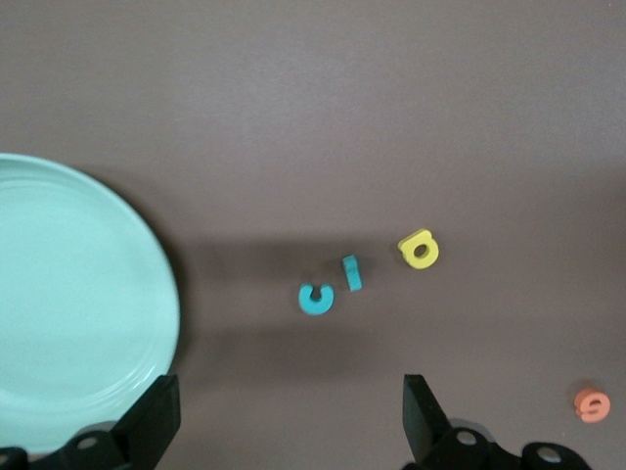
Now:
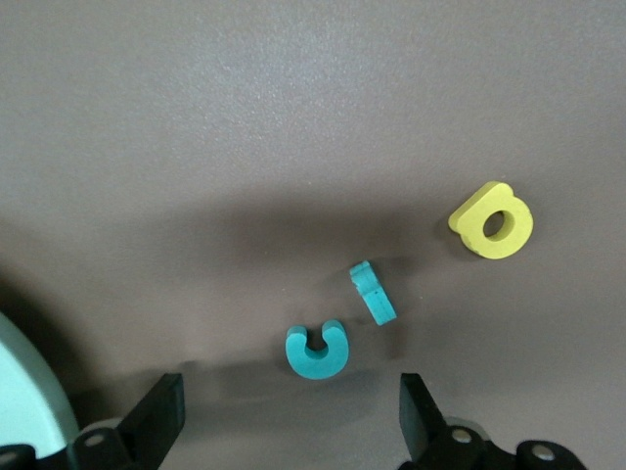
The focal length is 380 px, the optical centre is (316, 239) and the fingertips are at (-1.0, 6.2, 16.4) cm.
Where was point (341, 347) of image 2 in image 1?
[329, 298]
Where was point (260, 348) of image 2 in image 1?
[283, 292]
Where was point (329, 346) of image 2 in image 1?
[322, 297]
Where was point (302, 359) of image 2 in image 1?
[306, 302]
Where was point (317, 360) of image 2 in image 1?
[314, 303]
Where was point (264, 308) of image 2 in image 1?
[291, 270]
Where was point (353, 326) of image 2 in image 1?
[337, 288]
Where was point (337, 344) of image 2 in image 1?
[327, 296]
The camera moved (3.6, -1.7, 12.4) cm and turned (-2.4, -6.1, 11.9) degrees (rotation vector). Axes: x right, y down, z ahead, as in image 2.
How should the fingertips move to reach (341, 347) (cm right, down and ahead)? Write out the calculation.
In image 1: (329, 298)
Lens distortion: small
With the camera's turn undone = (329, 298) rotated by (2.4, 6.1, -11.9) degrees = (380, 274)
Disparity in y = 274 − 347 = -73 px
Pixels from centre = 274 − 239 = 35 px
Depth = (focal length × move down − pixels from centre × move ahead) ÷ disparity = (380 × (-1.7) − 35 × 12.4) ÷ (-73) = (-646 − 434) ÷ (-73) = -1080 ÷ (-73) = 14.8 cm
Right of the camera = (x − centre x) × depth ÷ focal length = (341 − 316) × 14.8 ÷ 380 = 1.0 cm
Down from the camera = (y − centre y) × depth ÷ focal length = (347 − 239) × 14.8 ÷ 380 = 4.2 cm
From the fingertips = (right, down, depth) − fingertips = (1.0, 4.2, 14.8) − (-1.0, 6.2, 16.4) = (2.0, -2.0, -1.6) cm
Between the fingers? no
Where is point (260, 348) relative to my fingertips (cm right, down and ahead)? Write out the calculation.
In image 1: (283, 292)
Lens distortion: small
With the camera's turn undone = (283, 292) rotated by (2.4, 6.1, -11.9) degrees = (333, 277)
Disparity in x = 333 − 260 = 73 px
Pixels from centre = 333 − 316 = 17 px
Depth = (focal length × move right − pixels from centre × move ahead) ÷ disparity = (380 × 3.6 − 17 × 12.4) ÷ 73 = (1368 − 210.8) ÷ 73 = 1157.2 ÷ 73 = 15.9 cm
Right of the camera = (x − centre x) × depth ÷ focal length = (260 − 316) × 15.9 ÷ 380 = -2.3 cm
Down from the camera = (y − centre y) × depth ÷ focal length = (348 − 239) × 15.9 ÷ 380 = 4.6 cm
From the fingertips = (right, down, depth) − fingertips = (-2.3, 4.6, 15.9) − (-1.0, 6.2, 16.4) = (-1.3, -1.6, -0.5) cm
Between the fingers? maybe
